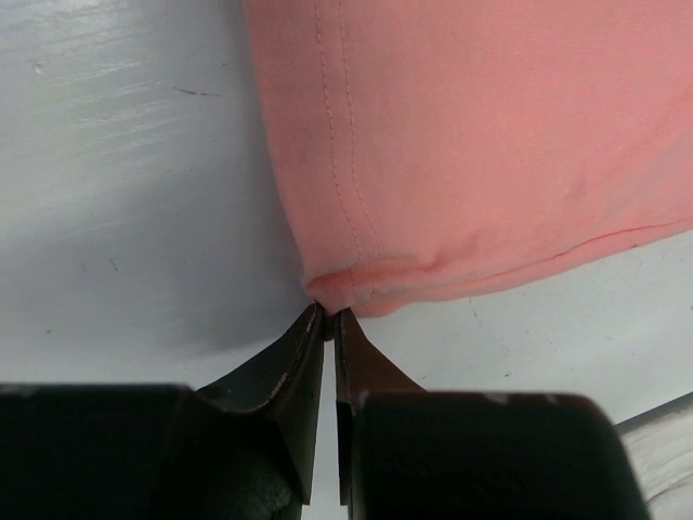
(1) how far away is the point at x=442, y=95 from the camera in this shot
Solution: Approx. 128 millimeters.
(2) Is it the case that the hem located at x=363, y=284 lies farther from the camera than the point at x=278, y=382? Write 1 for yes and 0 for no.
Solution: 1
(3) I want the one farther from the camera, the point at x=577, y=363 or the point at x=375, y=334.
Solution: The point at x=577, y=363.
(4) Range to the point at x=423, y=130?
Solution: Approx. 132 millimeters.
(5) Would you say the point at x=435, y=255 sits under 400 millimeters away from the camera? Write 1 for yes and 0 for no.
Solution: 1
